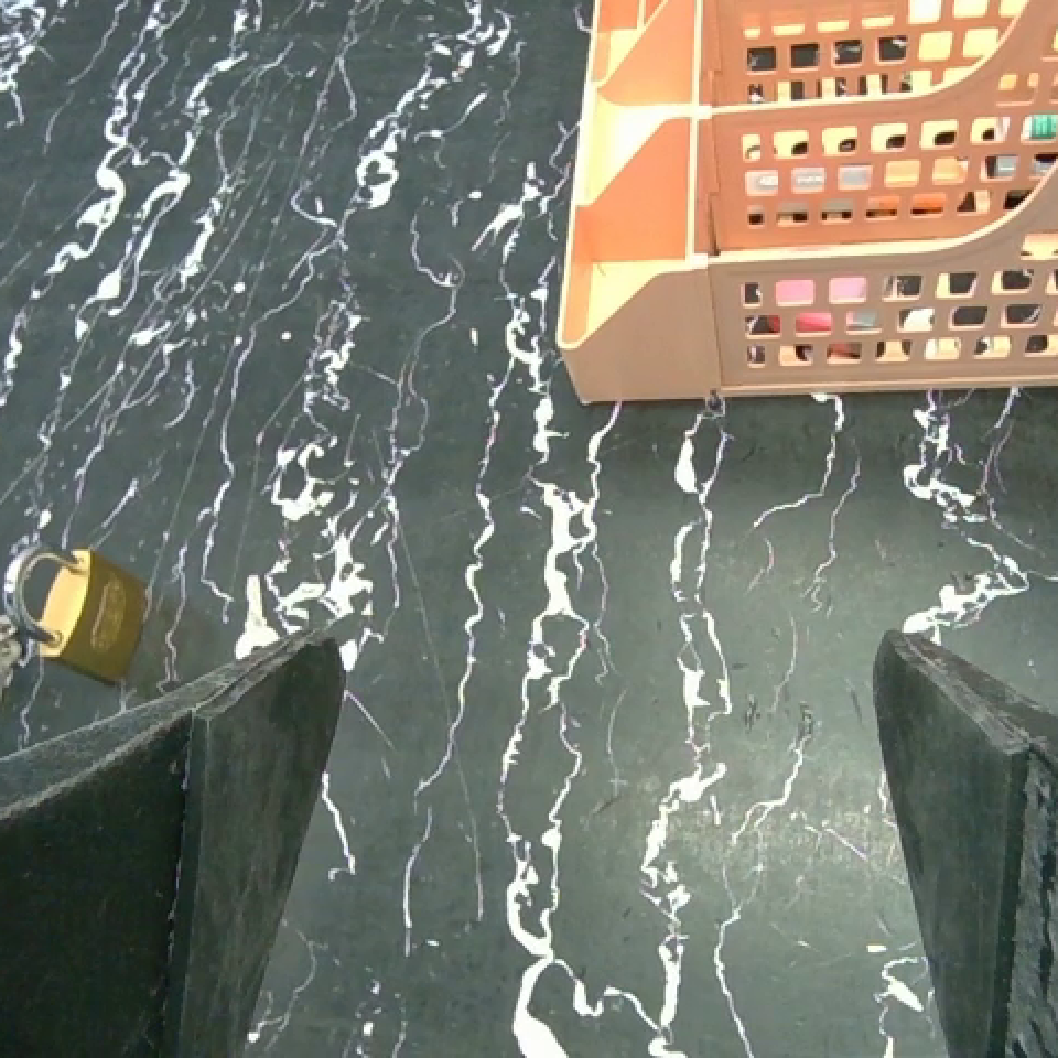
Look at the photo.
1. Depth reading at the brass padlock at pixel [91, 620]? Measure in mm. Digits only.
400
